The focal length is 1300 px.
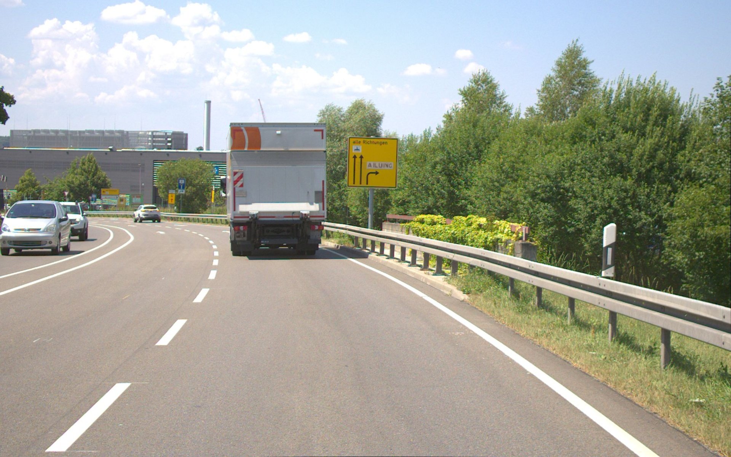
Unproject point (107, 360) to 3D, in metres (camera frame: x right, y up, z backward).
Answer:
(-2.37, -1.26, -12.13)

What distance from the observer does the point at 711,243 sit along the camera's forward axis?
3824cm

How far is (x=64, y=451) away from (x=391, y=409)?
8.39ft

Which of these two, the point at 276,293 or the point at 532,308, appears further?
the point at 276,293

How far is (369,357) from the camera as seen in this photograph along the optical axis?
12.7m

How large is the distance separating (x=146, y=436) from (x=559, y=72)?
54316 millimetres

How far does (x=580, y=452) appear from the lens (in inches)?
311

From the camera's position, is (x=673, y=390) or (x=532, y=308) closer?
(x=673, y=390)

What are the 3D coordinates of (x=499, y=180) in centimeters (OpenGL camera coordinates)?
(614, 193, -5880)

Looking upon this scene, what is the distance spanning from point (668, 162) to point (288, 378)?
119 ft

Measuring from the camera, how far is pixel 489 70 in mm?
68991

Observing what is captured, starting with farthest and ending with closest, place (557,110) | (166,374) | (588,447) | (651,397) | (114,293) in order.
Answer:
(557,110)
(114,293)
(166,374)
(651,397)
(588,447)

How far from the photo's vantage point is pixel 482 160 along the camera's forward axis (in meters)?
64.3

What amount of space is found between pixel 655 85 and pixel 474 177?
18.2 metres

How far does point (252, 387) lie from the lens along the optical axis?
1055 cm

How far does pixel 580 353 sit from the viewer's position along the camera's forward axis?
12662mm

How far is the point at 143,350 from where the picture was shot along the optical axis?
13.1m

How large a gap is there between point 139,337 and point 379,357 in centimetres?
312

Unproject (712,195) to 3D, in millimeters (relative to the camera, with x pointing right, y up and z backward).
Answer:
(10223, 826, -38212)

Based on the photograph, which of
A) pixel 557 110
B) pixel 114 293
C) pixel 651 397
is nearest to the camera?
pixel 651 397

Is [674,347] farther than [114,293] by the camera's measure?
No

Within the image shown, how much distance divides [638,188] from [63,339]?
3418 cm

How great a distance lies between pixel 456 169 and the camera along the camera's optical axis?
6525 cm
